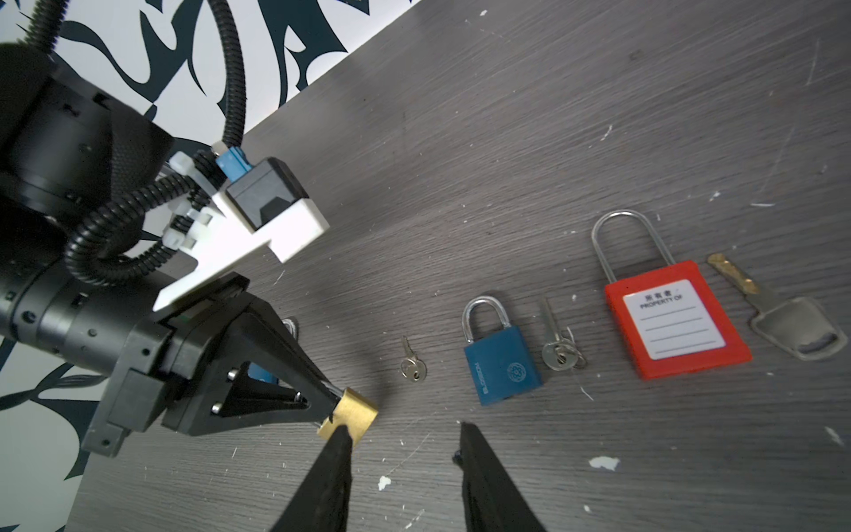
Operator: If the box drawn around the red padlock located at 677,317 is expanded until it covers the blue padlock located at 502,364 too, which vertical edge of the box stays where it was, the left or right one?
(a) left
(b) right
Robot: b
Operator: If I crop a thin strip at a time from the left side, which of the blue padlock located at 502,364 or the red padlock located at 677,317 stays in the picture longer?
(a) the red padlock
(b) the blue padlock
Robot: a
Operator: For a person standing where the camera is and facing the same way, which hand, right or left, is nearer to the ringed key located at 557,350?
(a) right
(b) left
Robot: a
Operator: If this photo were flipped top-to-bottom, which side of the ringed key located at 557,350 would the brass padlock located at 353,412 be on: left or right?
(a) right
(b) left
Robot: b
Operator: If you index the photo as a matrix with rows counted from the top, does the red padlock located at 677,317 sit in a later row than the brass padlock located at 353,412?
(a) no
(b) yes
Robot: a
Operator: If y coordinates were measured upward from the bottom edge of the photo, which of the red padlock located at 677,317 or the brass padlock located at 353,412 would have the smaller y?
(a) the brass padlock
(b) the red padlock
Robot: a
